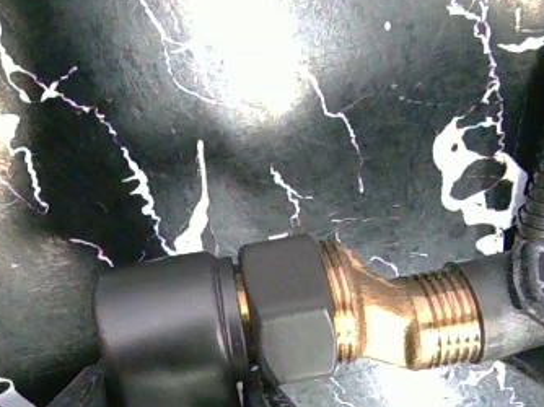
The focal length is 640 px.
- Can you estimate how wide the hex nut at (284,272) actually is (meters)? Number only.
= 0.015
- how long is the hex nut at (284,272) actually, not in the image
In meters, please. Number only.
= 0.028
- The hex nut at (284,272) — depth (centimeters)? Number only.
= 12.4
